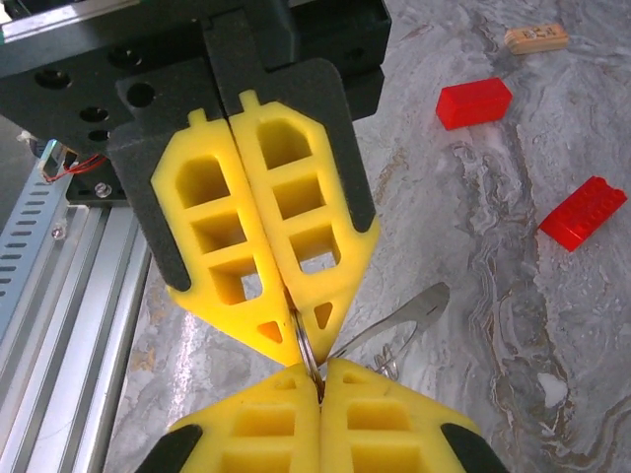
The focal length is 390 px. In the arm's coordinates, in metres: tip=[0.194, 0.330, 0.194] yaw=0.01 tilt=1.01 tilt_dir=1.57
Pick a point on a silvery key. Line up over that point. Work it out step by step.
Silvery key: pixel (308, 351)
Where the gripper would land: (317, 444)
Offset right in the image ≈ -0.003 m
Offset up in the image ≈ 0.006 m
Image right, in the arm's axes = (cos(yaw), sin(yaw)) = (cos(0.01), sin(0.01)) = (1.000, 0.010)
Image up, in the arm's axes = (-sin(yaw), cos(yaw)) = (-0.010, 1.000)
Move = offset right × image right + offset up × image up = -0.003 × (1.000, 0.010) + 0.006 × (-0.010, 1.000) = (-0.003, 0.006) m
Goal = tip + move = (0.194, 0.330) + (-0.003, 0.006) = (0.191, 0.336) m
Length of the move = √((-0.003)² + 0.006²) = 0.007 m
Already lined up (within 0.02 m)? 0.007 < 0.02, so yes
